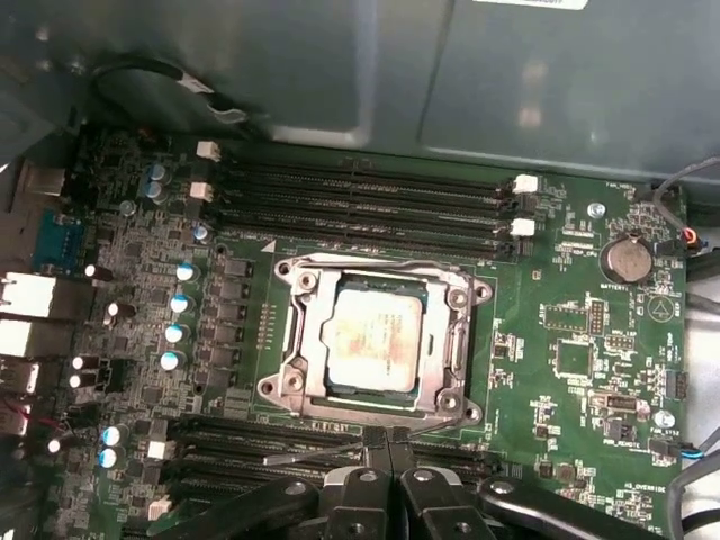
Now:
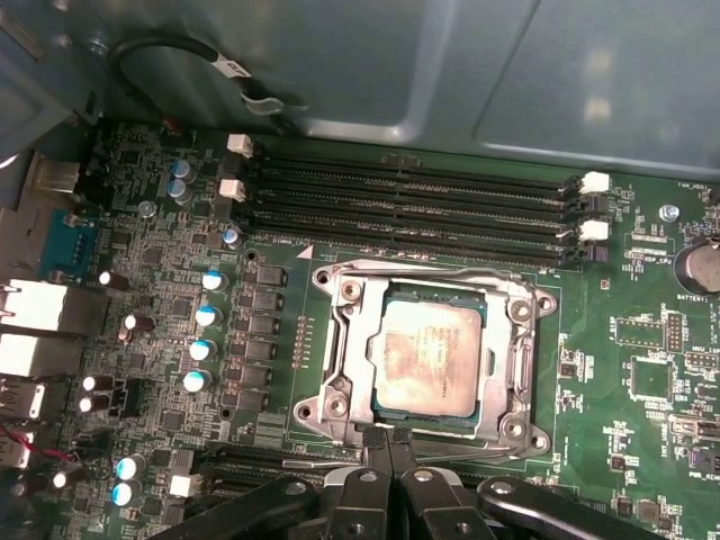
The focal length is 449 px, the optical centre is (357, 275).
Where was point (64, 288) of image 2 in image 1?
[53, 280]
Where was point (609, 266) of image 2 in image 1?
[540, 258]
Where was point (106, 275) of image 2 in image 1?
[91, 267]
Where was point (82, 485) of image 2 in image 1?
[74, 451]
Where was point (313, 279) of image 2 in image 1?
[275, 270]
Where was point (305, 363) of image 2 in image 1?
[268, 345]
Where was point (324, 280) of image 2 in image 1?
[285, 271]
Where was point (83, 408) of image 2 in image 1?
[73, 385]
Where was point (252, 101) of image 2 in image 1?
[218, 112]
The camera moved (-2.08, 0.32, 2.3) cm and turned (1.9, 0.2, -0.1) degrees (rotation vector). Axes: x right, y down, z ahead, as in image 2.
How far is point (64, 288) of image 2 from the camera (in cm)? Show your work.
In image 1: (53, 280)
Lens distortion: small
With the camera's turn undone = (53, 280) rotated by (-1.9, -0.2, 0.1) degrees = (50, 294)
Parallax in x = 50 − 64 = -14 px
Pixels from centre = 50 − 357 = -307 px
Depth = (focal length × move right − pixels from centre × move ahead) ÷ parallax = (449 × (-2.08) − (-307) × 2.3) ÷ (-14) = (-933.92 − (-706.1)) ÷ (-14) = -227.82 ÷ (-14) = 16.3 cm
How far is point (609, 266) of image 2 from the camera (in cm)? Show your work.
In image 1: (540, 258)
Lens distortion: small
With the camera's turn undone = (540, 258) rotated by (-1.9, -0.2, 0.1) degrees = (538, 273)
Parallax in x = 538 − 609 = -71 px
Pixels from centre = 538 − 357 = 181 px
Depth = (focal length × move right − pixels from centre × move ahead) ÷ parallax = (449 × (-2.08) − 181 × 2.3) ÷ (-71) = (-933.92 − 416.3) ÷ (-71) = -1350.22 ÷ (-71) = 19.0 cm
